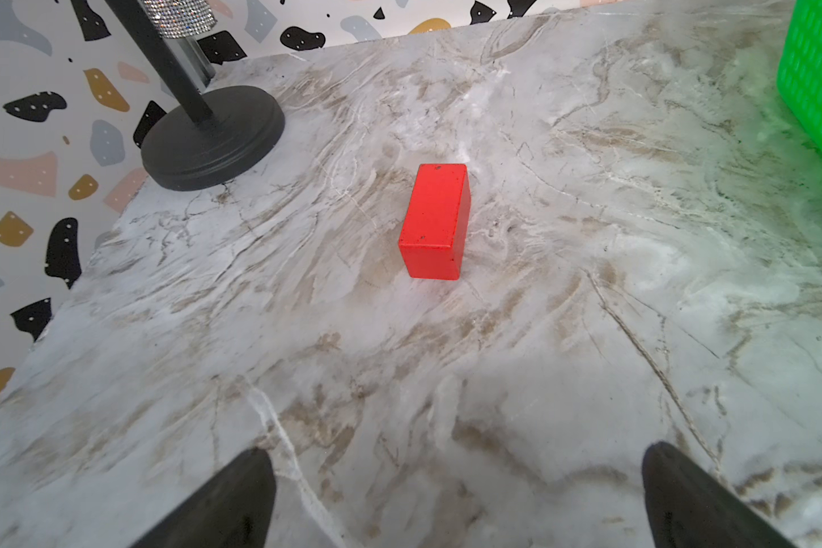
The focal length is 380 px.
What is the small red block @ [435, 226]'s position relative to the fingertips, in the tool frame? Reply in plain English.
The fingertips need to go 1.1 cm left, 0.9 cm up and 11.6 cm forward.

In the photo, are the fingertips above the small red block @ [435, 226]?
No.

